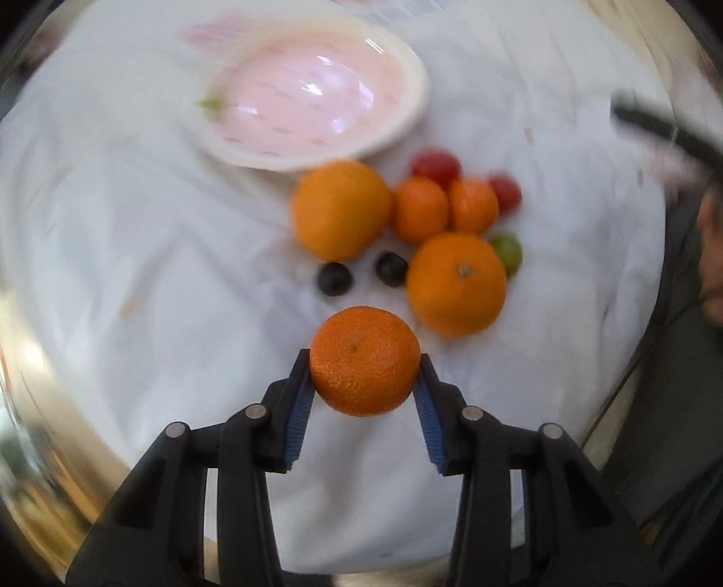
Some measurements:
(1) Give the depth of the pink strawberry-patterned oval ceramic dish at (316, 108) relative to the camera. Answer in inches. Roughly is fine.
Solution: 8
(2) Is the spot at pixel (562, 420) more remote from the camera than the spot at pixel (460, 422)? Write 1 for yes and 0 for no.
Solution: 1
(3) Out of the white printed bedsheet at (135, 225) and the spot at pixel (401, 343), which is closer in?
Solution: spot at pixel (401, 343)
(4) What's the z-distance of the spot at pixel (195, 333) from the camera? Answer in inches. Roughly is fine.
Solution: 6
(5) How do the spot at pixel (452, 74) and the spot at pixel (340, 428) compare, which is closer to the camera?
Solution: spot at pixel (340, 428)
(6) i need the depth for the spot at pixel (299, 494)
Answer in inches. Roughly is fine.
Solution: 6
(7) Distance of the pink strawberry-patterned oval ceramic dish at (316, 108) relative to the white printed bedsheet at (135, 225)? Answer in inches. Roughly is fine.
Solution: 7
